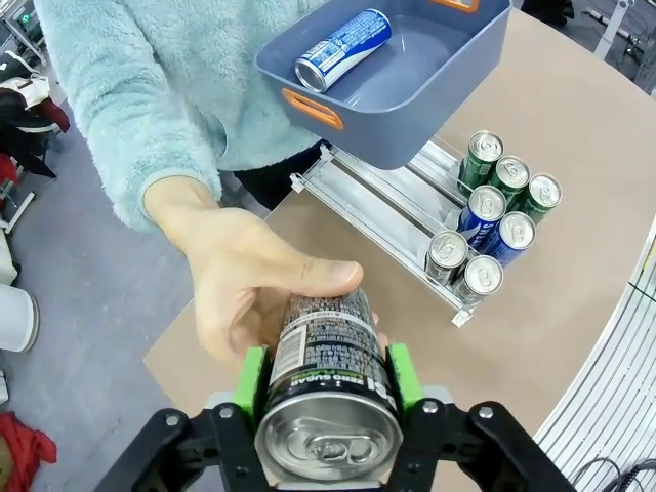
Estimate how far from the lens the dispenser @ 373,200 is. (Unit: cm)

62.9

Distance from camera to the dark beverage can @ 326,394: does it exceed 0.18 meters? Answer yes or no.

No

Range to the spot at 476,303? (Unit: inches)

20.7

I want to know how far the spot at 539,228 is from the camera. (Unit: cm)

56.7

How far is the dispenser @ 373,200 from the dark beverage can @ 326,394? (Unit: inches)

21.6

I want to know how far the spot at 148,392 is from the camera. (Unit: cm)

147.3

